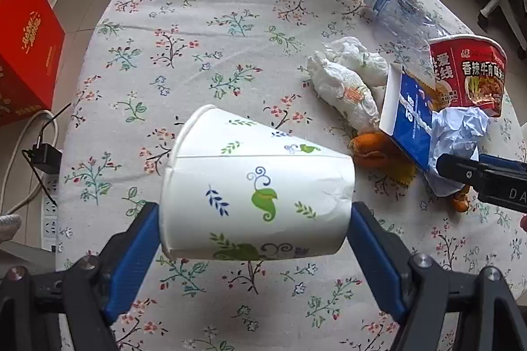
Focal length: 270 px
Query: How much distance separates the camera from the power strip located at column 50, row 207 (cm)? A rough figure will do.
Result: ~40 cm.
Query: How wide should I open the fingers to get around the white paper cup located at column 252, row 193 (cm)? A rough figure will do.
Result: ~8 cm.
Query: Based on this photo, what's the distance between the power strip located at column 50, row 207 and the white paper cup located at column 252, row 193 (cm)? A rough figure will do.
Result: ~50 cm.
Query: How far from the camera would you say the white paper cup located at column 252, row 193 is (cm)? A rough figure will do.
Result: ~11 cm.
